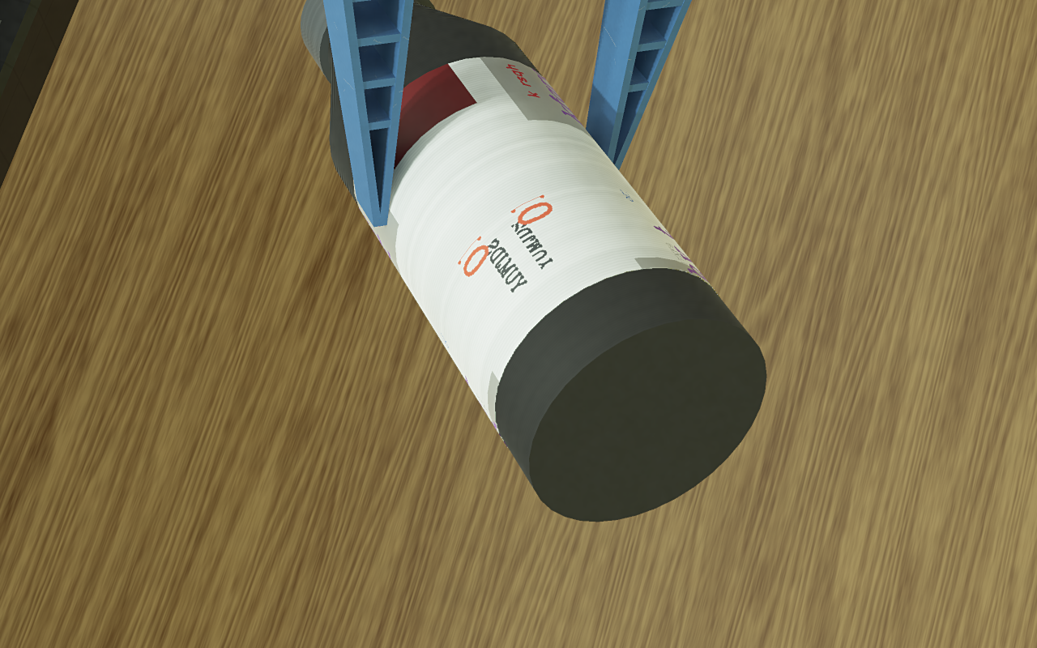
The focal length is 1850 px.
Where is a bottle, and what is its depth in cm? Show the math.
Location: (552, 279)
Edge pixels: (414, 297), (617, 169)
Span in the image = √((617 − 414)² + (297 − 169)²) = 240 px
Real span ≈ 4.7 cm
Depth = focal length × real span / span in the image = 1850 × 4.7 / 240 = 36.2 cm
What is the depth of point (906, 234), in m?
1.493
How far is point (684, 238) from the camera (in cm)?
148.5
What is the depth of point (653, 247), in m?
0.339
